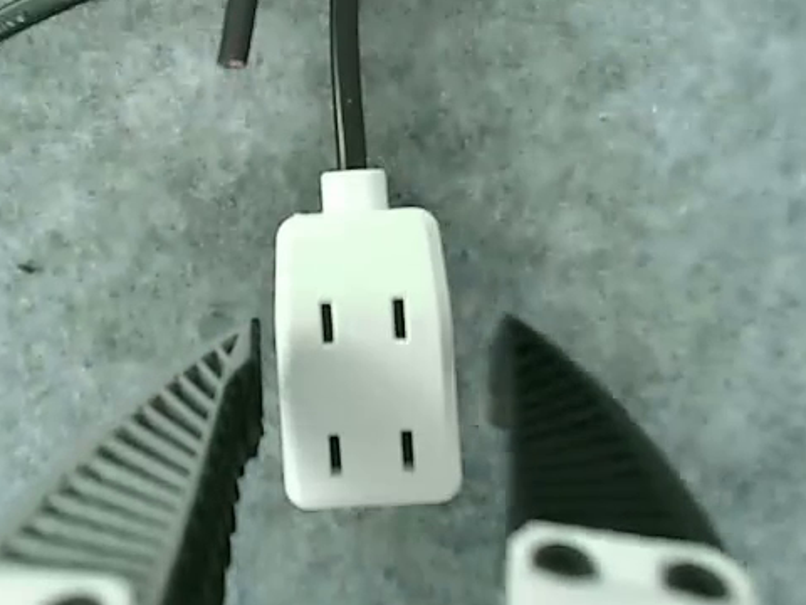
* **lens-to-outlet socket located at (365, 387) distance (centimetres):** 13
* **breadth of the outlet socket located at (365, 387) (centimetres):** 3
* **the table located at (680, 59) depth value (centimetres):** 15
